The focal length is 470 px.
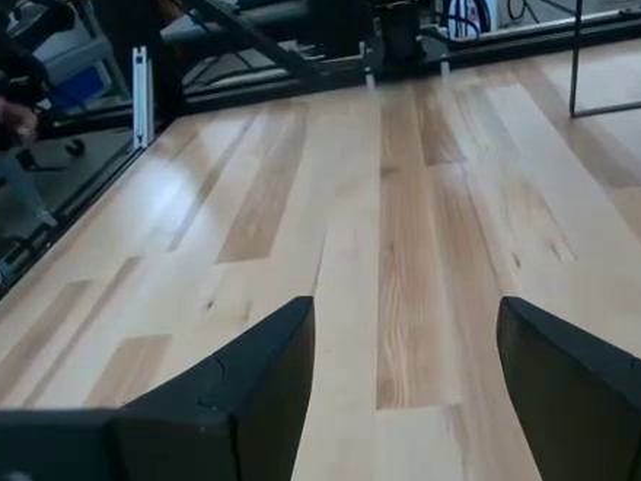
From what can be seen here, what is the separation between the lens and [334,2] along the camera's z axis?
1012 mm

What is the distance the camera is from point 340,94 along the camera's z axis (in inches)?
26.69

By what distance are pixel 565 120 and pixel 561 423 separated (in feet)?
1.518

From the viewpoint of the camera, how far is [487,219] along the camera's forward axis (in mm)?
351

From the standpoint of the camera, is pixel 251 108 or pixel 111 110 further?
pixel 111 110

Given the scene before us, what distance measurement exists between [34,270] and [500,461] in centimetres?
42.4

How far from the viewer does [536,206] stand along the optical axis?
35.0cm

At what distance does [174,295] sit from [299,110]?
374 millimetres

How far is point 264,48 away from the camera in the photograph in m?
0.676

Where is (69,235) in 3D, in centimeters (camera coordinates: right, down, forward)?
(-25.0, -0.5, 49.2)

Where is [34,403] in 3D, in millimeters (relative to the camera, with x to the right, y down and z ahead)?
(-176, 100, 306)

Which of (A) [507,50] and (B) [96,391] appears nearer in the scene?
(B) [96,391]

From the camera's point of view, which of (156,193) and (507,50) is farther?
(507,50)

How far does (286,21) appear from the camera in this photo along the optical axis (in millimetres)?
1047

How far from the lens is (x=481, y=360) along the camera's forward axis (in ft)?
0.816

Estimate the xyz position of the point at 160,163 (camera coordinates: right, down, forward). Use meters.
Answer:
(-0.195, -0.095, 0.600)

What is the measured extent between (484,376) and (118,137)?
64.8cm

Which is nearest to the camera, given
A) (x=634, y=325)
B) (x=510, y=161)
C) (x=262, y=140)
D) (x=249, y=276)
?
(x=634, y=325)

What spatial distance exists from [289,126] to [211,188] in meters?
0.159

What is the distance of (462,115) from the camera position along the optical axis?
1.707 ft

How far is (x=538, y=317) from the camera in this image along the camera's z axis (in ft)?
0.293

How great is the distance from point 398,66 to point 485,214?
378 millimetres

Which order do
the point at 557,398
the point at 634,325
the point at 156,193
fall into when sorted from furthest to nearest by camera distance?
1. the point at 156,193
2. the point at 634,325
3. the point at 557,398
